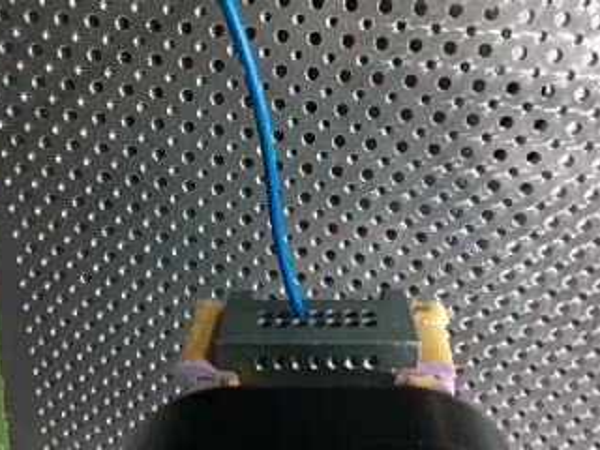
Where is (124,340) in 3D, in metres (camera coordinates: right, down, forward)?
(-0.136, 0.090, 0.440)

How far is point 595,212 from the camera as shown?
0.355 meters

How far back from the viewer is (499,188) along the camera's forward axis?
1.179 feet

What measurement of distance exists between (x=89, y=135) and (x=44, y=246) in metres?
0.096

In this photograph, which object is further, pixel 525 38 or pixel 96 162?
pixel 96 162

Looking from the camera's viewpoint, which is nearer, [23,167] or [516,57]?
[516,57]

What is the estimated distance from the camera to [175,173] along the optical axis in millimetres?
388

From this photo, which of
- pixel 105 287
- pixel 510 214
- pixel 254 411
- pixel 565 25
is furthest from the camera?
pixel 105 287

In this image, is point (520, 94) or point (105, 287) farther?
point (105, 287)

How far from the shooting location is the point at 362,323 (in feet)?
0.389

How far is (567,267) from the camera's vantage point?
0.370 metres

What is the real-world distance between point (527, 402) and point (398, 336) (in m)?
0.346

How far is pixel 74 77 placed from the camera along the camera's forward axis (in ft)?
1.224

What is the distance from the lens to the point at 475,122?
0.350 meters

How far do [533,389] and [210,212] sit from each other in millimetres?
264

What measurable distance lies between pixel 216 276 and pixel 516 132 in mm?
224

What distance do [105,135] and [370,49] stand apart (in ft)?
0.600

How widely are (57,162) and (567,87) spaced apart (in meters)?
0.332

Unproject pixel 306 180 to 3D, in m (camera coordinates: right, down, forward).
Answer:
(0.004, -0.029, 0.375)

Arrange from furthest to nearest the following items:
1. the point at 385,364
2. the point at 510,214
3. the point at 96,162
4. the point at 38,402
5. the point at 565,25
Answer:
the point at 38,402, the point at 96,162, the point at 510,214, the point at 565,25, the point at 385,364

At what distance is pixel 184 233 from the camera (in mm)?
401

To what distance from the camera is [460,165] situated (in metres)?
0.357

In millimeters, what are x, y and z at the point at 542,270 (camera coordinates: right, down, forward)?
(162, 31, 373)
